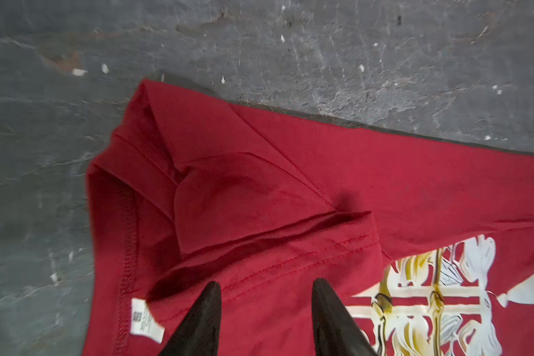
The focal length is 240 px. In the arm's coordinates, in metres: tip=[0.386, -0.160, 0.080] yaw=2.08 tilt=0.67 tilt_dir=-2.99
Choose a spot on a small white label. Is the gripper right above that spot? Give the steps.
Small white label: pixel (146, 321)
Spot straight below the gripper: (241, 266)
Gap right in the image ≈ -0.054 m
Gap up in the image ≈ -0.028 m
Image right, in the arm's axes = (cos(yaw), sin(yaw)) = (cos(2.08), sin(2.08)) = (-0.487, 0.873)
Image up, in the arm's axes = (-sin(yaw), cos(yaw)) = (-0.873, -0.487)
Move = gap right × image right + gap up × image up = -0.054 × (-0.487, 0.873) + (-0.028) × (-0.873, -0.487) = (0.051, -0.034) m
Goal = tip + move = (0.386, -0.160) + (0.051, -0.034) = (0.437, -0.194) m
Distance to move = √(0.051² + (-0.034)²) = 0.061 m
Lined up (within 0.02 m)? 0.061 ≥ 0.02, so no
